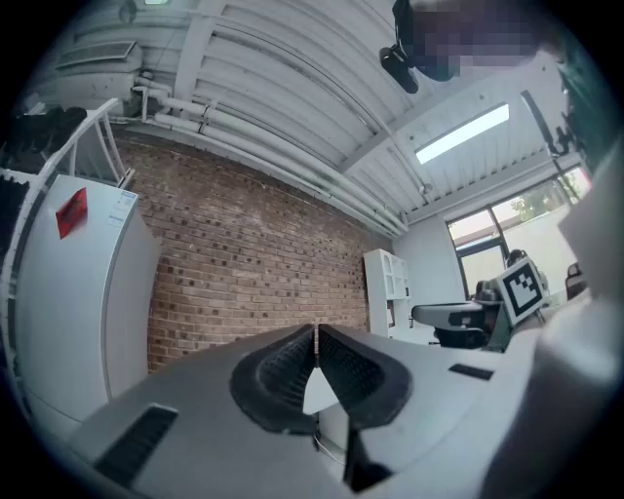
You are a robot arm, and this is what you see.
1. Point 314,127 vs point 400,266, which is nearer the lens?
Point 314,127 is nearer the lens.
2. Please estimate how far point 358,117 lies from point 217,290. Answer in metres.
Around 2.1 m.
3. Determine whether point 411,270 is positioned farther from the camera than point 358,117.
yes
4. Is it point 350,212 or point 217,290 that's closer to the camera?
Point 217,290, I think.
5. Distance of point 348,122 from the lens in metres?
Depth: 1.3 m.
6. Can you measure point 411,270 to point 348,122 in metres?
approx 2.6 m
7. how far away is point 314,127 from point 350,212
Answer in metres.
It's about 1.3 m.
